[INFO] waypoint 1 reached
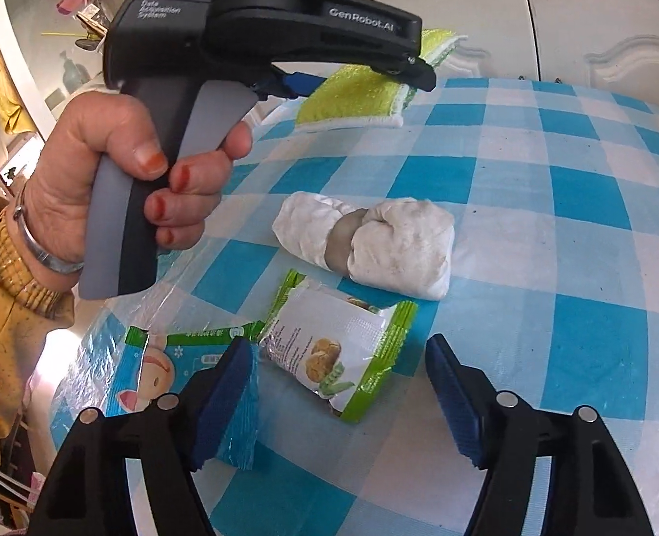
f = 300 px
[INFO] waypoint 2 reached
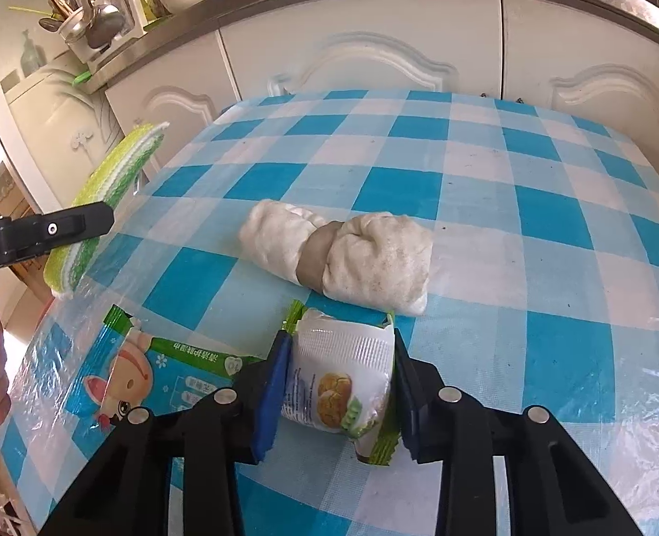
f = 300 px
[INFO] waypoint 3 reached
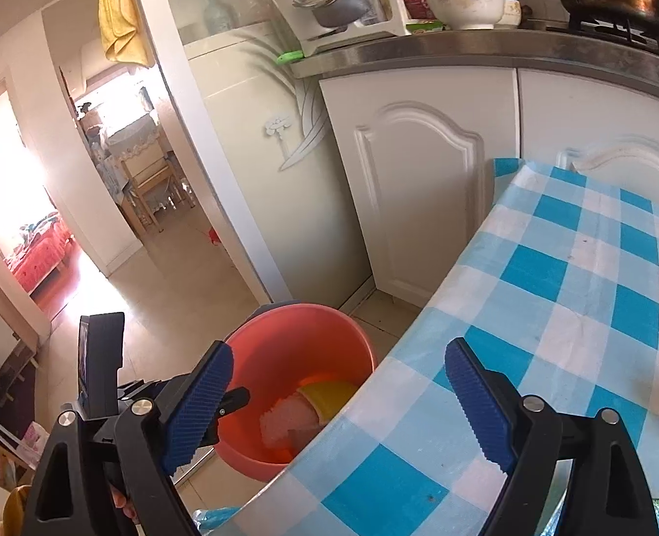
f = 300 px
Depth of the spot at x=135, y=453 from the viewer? Close to 5.1 centimetres.
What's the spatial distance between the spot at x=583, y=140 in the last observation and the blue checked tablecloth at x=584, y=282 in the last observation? Estimated: 24.0 centimetres.
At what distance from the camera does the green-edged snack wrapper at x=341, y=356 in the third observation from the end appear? About 11.8 centimetres.
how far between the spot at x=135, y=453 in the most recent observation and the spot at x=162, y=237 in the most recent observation They're about 248.3 centimetres apart.
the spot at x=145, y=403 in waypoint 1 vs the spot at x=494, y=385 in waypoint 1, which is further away The spot at x=145, y=403 in waypoint 1 is the more distant one.
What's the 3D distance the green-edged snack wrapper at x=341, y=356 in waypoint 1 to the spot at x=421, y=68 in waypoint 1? approx 15.7 centimetres
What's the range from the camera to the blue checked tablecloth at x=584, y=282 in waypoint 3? Around 19.7 centimetres.
